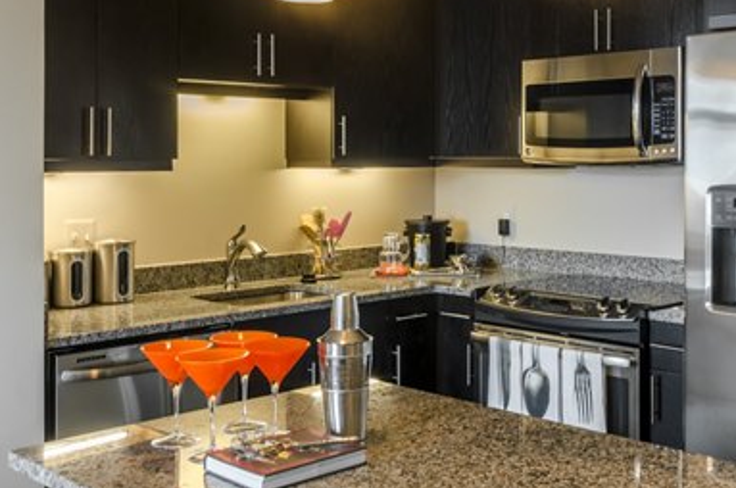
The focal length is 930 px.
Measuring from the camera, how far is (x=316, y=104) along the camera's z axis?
411 cm

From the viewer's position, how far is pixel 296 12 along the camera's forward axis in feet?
12.5

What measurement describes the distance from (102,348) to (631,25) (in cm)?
235

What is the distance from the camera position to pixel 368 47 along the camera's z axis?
414cm

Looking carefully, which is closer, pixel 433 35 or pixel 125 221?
pixel 125 221

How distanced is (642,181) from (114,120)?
223cm

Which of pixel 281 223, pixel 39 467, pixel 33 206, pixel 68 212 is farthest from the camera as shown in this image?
pixel 281 223

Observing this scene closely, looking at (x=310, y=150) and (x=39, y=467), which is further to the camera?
(x=310, y=150)

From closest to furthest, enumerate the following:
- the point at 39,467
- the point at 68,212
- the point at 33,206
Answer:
the point at 39,467, the point at 33,206, the point at 68,212

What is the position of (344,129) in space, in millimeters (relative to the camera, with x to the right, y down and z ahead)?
(-101, -504, 4088)

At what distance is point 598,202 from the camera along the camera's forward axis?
166 inches

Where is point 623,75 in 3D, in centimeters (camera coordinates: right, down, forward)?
(101, -67, 363)

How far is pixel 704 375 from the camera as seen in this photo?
9.70ft

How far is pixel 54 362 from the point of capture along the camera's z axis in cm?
289

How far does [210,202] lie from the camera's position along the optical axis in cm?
397

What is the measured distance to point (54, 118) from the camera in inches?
122

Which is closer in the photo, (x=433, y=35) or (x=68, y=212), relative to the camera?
(x=68, y=212)

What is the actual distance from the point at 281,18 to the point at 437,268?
1.47 metres

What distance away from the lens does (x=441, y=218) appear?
4909 mm

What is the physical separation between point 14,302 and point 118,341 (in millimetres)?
353

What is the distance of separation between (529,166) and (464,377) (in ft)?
3.64

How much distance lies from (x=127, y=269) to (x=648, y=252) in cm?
218

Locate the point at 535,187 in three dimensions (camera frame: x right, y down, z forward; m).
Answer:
(0.81, -0.27, 4.46)
